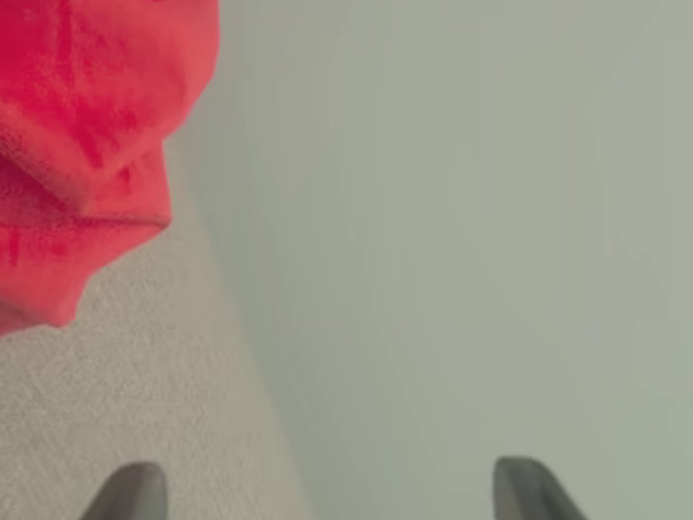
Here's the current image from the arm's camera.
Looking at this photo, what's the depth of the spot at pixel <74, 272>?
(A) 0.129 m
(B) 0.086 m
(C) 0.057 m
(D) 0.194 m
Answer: D
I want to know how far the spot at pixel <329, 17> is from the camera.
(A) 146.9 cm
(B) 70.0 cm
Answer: B
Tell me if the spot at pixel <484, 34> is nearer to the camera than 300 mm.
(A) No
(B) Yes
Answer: A
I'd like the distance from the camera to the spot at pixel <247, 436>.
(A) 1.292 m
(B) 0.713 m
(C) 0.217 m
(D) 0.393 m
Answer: D
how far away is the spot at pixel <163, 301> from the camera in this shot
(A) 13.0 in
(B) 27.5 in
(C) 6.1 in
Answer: A
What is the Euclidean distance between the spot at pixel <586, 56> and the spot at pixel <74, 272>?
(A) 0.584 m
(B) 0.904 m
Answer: A
